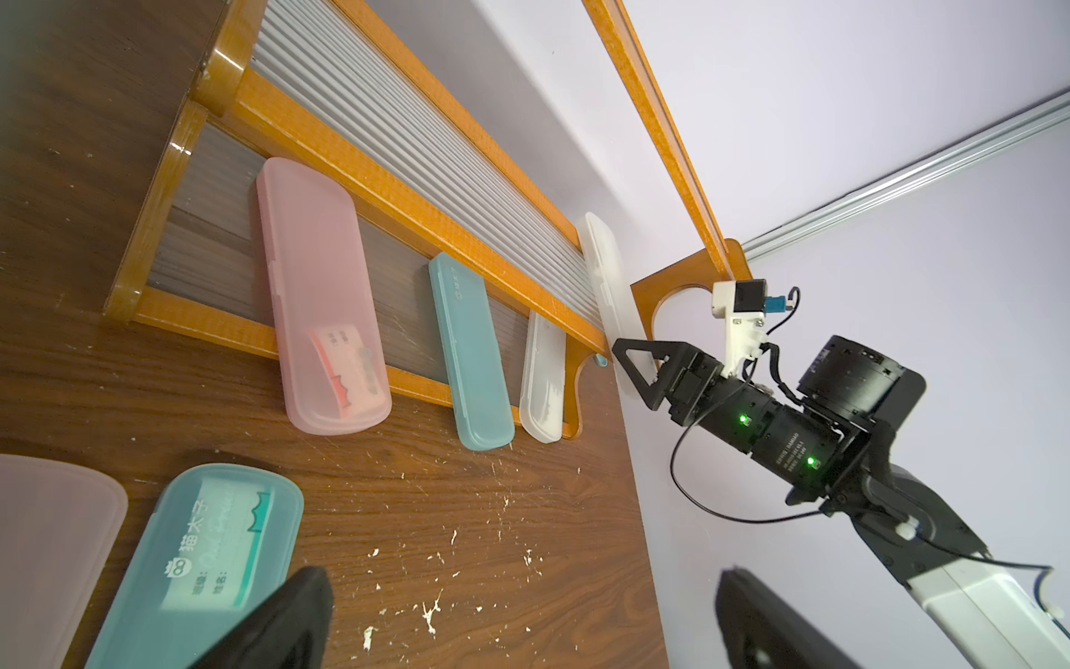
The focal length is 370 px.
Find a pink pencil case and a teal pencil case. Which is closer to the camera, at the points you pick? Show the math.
Pink pencil case: pixel (336, 386), depth ≈ 28.3 cm
Teal pencil case: pixel (481, 405), depth ≈ 40.7 cm
Depths: 28.3 < 40.7
Closer to the camera: pink pencil case
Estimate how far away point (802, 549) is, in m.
0.607
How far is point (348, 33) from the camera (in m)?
0.243
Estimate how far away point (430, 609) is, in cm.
33.3
